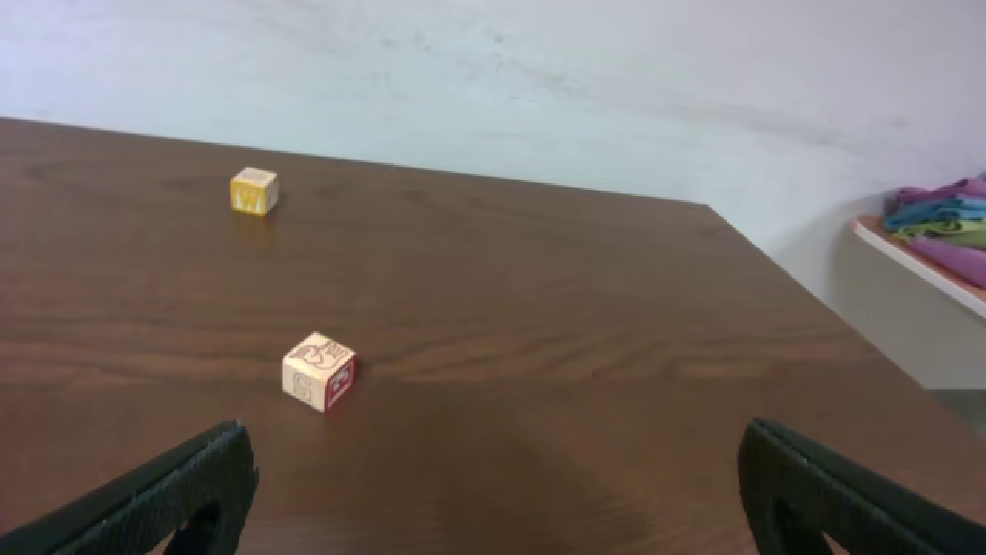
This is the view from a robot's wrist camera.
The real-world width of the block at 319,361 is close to four centimetres.
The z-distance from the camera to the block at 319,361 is twenty-nine centimetres.
